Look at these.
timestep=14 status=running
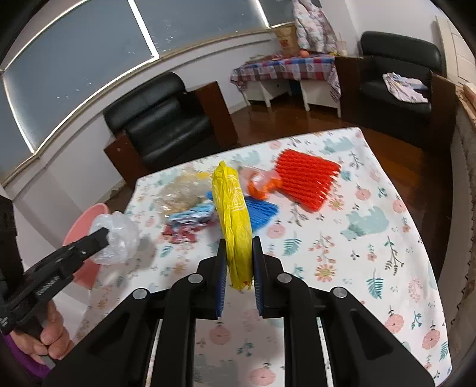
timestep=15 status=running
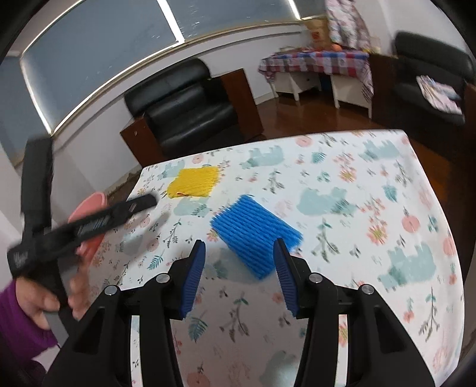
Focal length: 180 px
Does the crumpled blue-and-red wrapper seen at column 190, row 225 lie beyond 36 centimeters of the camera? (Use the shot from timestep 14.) No.
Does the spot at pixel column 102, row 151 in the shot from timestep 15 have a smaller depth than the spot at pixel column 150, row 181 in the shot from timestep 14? No.
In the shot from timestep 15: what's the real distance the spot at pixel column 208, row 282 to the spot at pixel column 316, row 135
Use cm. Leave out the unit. 24.4
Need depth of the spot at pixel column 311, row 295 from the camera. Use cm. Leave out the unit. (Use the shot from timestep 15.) 6.8
